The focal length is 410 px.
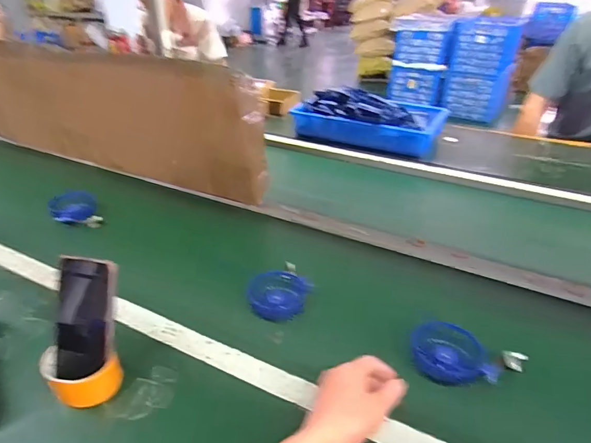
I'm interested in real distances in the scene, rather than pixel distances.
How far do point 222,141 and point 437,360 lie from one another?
0.543 meters

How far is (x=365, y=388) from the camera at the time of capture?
0.423m

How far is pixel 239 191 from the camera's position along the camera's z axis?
882mm

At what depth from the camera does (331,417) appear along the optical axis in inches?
15.40

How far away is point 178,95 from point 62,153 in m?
0.491

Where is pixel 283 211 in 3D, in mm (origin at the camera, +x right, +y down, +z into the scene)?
(-27, -22, 887)

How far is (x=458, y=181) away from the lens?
48.66 inches

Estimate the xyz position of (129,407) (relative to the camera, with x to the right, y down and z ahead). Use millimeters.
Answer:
(-199, 223, 486)

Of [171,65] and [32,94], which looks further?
[32,94]

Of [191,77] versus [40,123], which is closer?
[191,77]

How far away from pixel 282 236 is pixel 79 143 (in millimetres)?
591

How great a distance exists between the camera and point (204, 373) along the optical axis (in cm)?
59.4

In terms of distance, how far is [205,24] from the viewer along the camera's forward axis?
1740 millimetres

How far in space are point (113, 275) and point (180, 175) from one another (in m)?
0.506

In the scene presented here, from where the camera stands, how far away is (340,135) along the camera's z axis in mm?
1203

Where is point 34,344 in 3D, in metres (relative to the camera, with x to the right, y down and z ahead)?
(-0.372, 0.176, 0.575)

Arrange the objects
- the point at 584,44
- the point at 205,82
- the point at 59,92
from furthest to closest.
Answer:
the point at 584,44, the point at 59,92, the point at 205,82

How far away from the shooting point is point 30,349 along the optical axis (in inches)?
22.33

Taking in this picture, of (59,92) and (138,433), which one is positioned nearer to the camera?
(138,433)

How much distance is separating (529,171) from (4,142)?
146.7cm

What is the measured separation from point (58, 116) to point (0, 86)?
0.150 metres

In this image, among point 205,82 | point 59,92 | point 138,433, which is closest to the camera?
point 138,433

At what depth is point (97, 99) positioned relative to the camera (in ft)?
3.148
